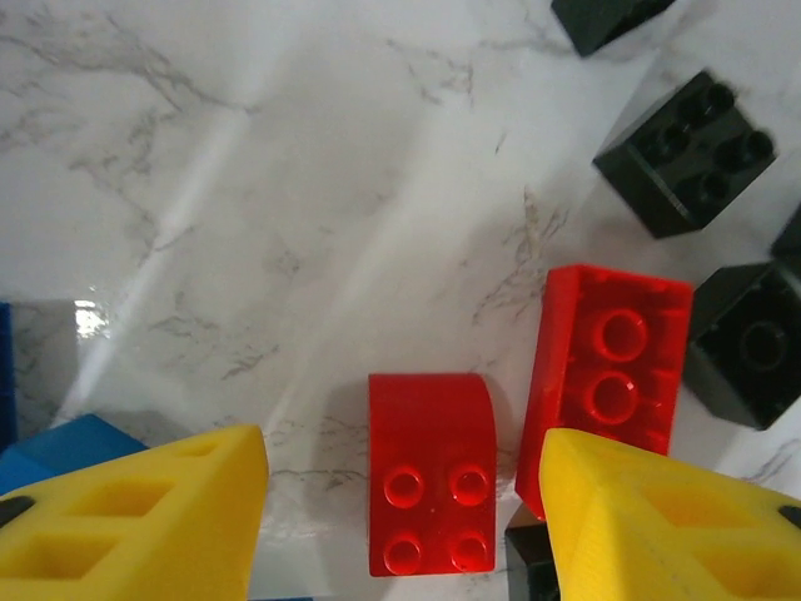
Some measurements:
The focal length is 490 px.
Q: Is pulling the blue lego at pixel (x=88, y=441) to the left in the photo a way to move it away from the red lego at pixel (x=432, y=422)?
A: Yes.
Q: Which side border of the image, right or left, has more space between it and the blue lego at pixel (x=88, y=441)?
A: Right.
